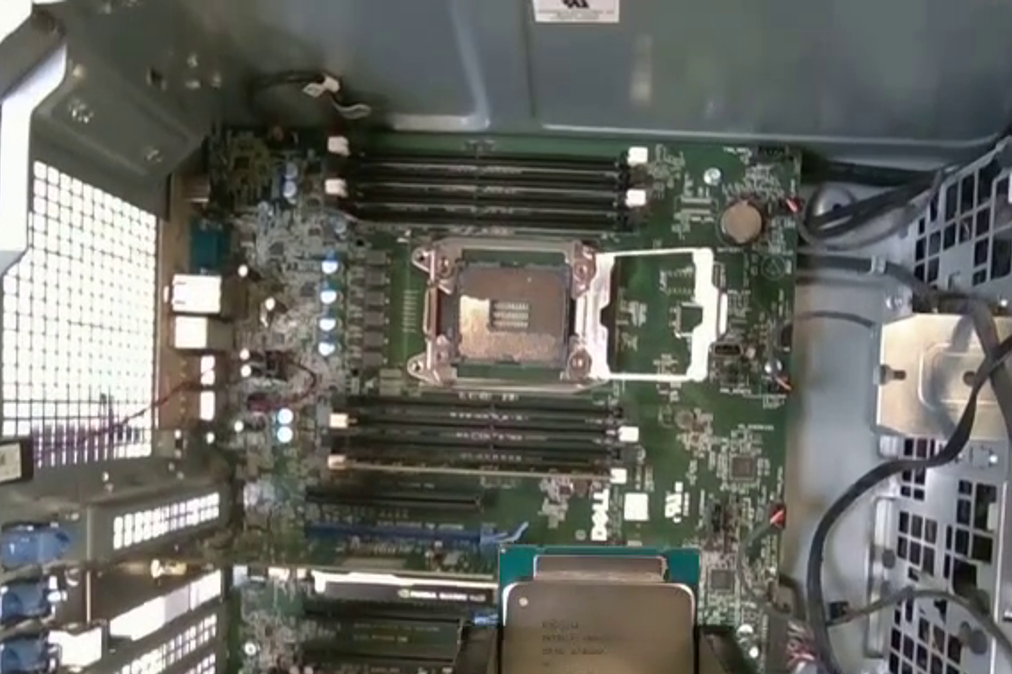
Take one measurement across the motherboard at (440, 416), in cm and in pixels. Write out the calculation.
True size ≈ 28.7 cm
Endpoints: (226, 412), (782, 424)
Apparent size = sqrt((782 - 226)^2 + (424 - 412)^2) = 556 px
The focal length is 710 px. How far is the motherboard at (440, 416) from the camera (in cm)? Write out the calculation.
Depth = focal length * true size / apparent size = 710 * 28.7 / 556 = 36.6 cm
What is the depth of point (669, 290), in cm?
35.9
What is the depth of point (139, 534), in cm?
28.8
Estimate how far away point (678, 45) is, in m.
0.268
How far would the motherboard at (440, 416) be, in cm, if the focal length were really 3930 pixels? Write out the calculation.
Depth = focal length * true size / apparent size = 3930 * 28.7 / 556 = 202.9 cm
